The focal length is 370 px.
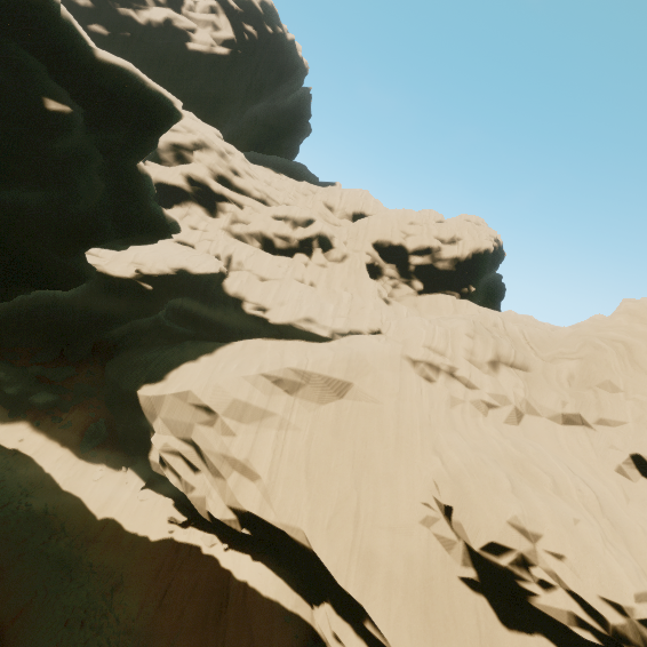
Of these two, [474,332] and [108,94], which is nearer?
[108,94]

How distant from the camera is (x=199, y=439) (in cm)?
1914

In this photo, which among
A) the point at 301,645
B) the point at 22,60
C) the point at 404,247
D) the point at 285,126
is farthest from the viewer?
the point at 285,126

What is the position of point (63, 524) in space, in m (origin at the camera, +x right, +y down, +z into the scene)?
(-12.28, 9.45, 17.60)

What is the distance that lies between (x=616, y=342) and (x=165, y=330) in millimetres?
33023

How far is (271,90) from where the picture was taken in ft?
196

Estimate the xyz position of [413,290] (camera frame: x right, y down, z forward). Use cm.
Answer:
(859, -316, 3483)

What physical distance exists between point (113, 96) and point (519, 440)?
21462 mm

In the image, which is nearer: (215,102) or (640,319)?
(640,319)

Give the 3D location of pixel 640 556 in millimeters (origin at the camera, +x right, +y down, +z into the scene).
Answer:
(11734, 8582, 13584)

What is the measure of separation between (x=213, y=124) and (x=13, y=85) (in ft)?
165

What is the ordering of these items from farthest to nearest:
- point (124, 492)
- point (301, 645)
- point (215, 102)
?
point (215, 102)
point (124, 492)
point (301, 645)

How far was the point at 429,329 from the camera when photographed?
22309mm

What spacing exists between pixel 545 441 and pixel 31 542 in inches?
964

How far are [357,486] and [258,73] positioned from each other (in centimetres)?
6152

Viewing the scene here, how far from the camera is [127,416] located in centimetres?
2116

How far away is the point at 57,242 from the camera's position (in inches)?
417

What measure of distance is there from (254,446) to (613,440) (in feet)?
56.9

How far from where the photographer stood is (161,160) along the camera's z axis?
112ft

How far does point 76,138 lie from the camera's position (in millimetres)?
9555

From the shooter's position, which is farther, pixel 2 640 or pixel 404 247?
pixel 404 247

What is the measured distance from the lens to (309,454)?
60.4ft

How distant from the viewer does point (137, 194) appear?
13.0 m
